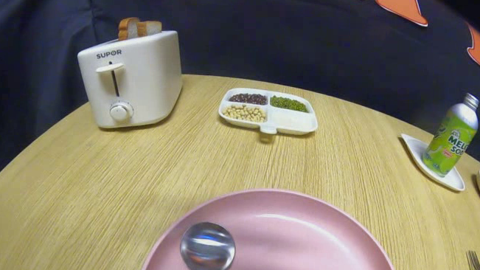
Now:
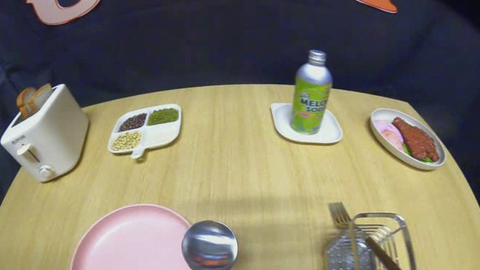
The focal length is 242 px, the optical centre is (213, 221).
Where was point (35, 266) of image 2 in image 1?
[46, 245]
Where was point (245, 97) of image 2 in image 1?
[370, 117]
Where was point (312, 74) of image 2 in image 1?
[465, 114]
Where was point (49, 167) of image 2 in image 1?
[128, 108]
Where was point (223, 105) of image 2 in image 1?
[352, 117]
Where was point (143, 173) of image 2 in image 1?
[272, 157]
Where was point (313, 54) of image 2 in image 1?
[470, 96]
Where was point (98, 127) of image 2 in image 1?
[194, 93]
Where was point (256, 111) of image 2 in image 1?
[386, 136]
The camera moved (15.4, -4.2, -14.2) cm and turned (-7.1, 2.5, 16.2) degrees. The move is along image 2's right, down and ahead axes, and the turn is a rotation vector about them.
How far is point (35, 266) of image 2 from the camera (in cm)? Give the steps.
Match in image 1: (46, 245)
Lens distortion: too large to triangulate
Depth by eye ≈ 33.6 cm
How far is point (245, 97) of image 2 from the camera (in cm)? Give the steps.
Match in image 1: (370, 117)
Lens distortion: too large to triangulate
Depth by eye ≈ 51.2 cm
